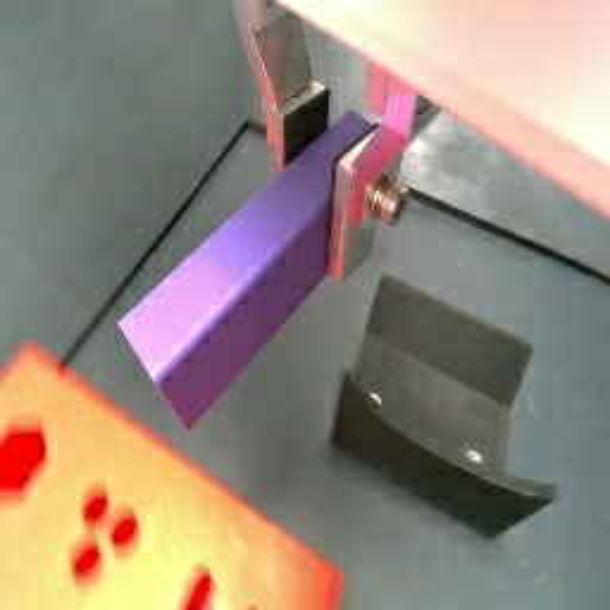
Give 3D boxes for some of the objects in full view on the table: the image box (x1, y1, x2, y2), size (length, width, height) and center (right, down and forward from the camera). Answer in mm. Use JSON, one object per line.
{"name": "black plastic bracket", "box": [334, 276, 555, 536], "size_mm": [118, 107, 68], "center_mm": [95, 42, 265]}

